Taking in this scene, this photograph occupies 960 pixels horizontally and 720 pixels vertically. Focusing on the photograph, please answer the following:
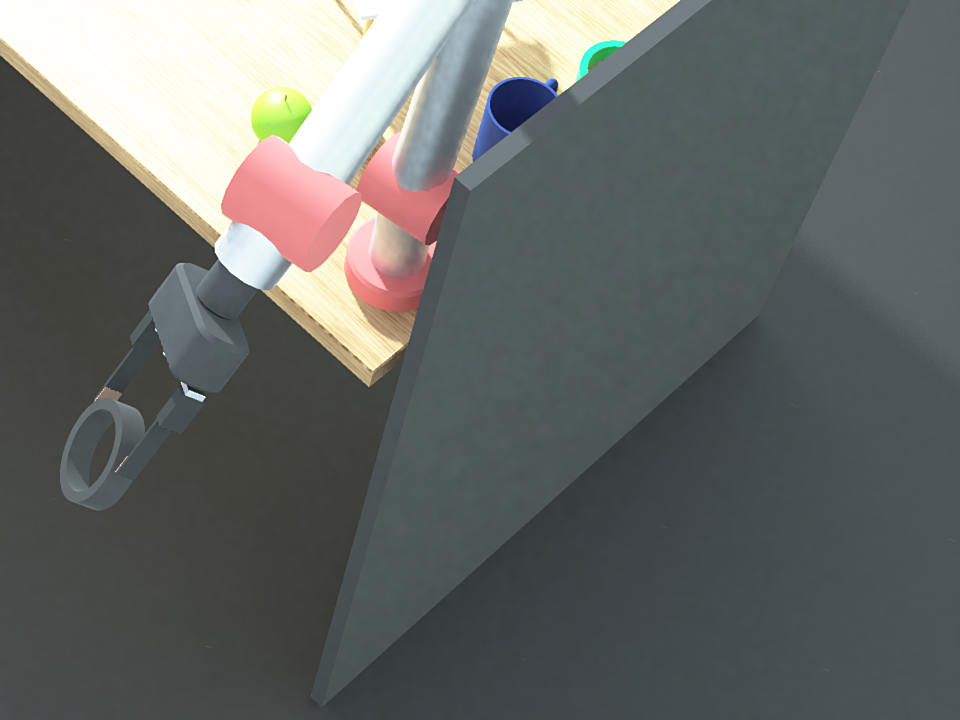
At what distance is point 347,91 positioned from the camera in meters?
2.173

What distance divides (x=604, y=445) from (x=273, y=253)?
141.1cm

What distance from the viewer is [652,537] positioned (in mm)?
3484

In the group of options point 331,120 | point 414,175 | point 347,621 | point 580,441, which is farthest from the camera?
point 580,441

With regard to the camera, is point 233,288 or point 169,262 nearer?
point 233,288

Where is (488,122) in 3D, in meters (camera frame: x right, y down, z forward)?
(0.009, -0.255, 2.772)

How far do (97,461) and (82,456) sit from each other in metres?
1.111

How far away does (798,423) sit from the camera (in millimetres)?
3622

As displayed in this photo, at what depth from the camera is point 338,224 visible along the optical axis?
215.6 centimetres

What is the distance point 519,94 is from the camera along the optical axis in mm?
2820

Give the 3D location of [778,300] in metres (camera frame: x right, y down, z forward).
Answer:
(0.431, -0.086, 3.729)

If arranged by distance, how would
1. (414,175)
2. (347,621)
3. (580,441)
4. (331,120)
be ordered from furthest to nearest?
1. (580,441)
2. (347,621)
3. (414,175)
4. (331,120)

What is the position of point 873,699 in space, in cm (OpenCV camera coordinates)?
(51.9, 44.8, 341.1)

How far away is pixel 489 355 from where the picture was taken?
275.2 centimetres

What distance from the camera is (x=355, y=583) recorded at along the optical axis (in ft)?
9.793

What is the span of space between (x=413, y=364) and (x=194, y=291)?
43.0cm

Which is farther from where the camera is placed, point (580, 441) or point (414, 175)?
point (580, 441)

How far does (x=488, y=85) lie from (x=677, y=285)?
1.419ft

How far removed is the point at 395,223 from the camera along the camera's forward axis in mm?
2617

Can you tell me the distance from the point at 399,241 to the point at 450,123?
188 mm

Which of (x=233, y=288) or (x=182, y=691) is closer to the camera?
(x=233, y=288)

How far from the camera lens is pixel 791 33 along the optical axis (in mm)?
2807

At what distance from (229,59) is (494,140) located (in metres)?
0.321
